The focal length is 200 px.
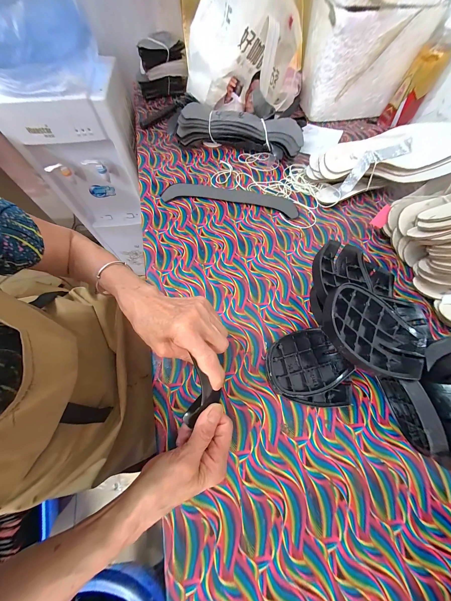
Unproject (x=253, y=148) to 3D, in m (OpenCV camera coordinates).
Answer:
(0.074, -0.401, 0.516)

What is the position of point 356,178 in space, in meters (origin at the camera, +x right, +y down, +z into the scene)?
(0.286, -0.267, 0.427)

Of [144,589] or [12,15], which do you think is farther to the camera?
[12,15]

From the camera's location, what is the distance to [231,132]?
49.6cm

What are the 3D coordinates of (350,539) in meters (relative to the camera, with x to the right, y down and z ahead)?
(0.147, 0.281, 0.230)

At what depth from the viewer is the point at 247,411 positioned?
11.02 inches

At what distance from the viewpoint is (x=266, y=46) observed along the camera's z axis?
42.8 centimetres

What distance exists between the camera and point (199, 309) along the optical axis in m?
0.222

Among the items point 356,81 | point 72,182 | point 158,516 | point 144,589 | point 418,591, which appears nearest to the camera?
point 158,516

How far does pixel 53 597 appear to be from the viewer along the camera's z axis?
181 mm

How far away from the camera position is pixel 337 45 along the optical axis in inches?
18.71

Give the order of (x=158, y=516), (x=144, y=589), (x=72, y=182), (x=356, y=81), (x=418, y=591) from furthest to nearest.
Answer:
(x=72, y=182), (x=356, y=81), (x=144, y=589), (x=418, y=591), (x=158, y=516)

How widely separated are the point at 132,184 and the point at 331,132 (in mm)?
647

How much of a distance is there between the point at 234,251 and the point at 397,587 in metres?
0.476

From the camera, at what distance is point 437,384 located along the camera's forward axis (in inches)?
8.11

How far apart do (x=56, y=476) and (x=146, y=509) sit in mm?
248

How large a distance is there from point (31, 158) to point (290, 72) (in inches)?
31.22

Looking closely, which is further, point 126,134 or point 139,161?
point 126,134

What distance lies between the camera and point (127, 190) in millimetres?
701

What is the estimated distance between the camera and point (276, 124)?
19.68 inches

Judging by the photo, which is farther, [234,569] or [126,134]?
[126,134]

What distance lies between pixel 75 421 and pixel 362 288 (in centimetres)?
44.8

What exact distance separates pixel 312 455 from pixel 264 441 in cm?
6.6
